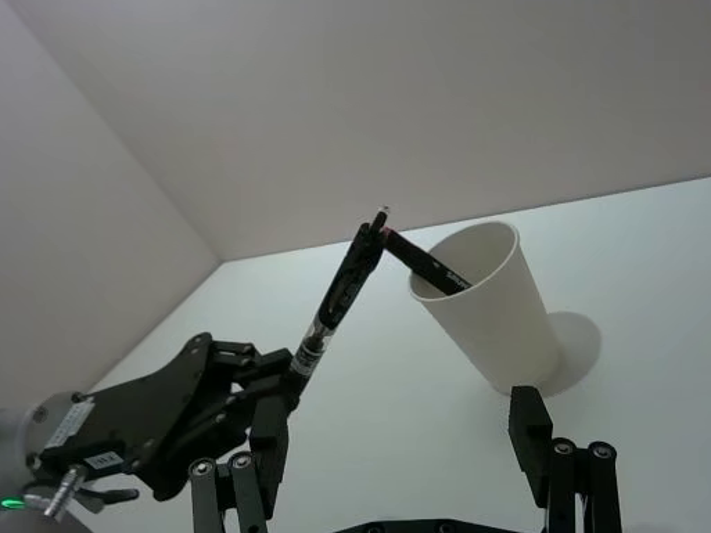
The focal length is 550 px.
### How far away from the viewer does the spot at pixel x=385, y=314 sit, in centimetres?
Approximately 63.5 centimetres

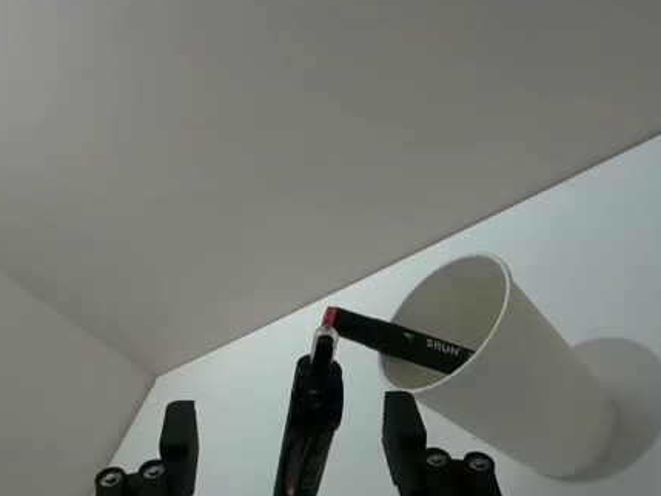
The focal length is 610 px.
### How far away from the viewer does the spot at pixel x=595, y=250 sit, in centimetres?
Approximately 45.5 centimetres

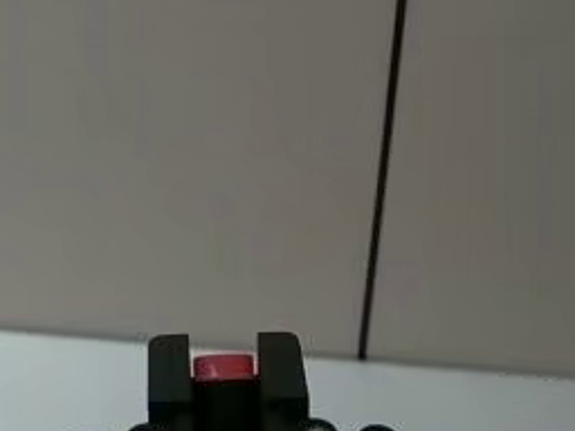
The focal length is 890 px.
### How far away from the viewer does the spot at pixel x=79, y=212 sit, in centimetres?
Approximately 42.7 centimetres

